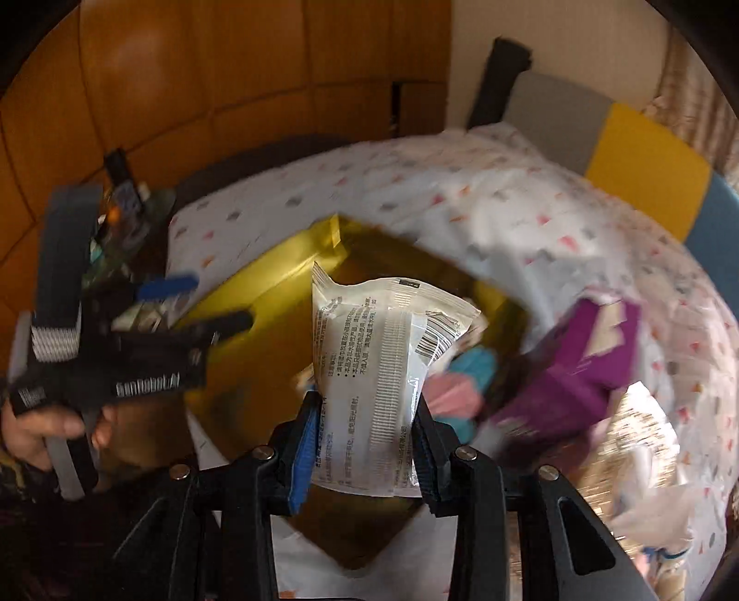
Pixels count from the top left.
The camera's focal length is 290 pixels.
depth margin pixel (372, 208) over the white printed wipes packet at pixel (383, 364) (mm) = 350
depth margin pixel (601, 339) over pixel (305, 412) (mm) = 37
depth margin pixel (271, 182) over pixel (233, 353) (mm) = 271
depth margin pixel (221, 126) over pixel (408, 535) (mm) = 523
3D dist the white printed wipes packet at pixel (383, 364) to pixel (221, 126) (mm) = 1035
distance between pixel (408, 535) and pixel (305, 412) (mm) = 172
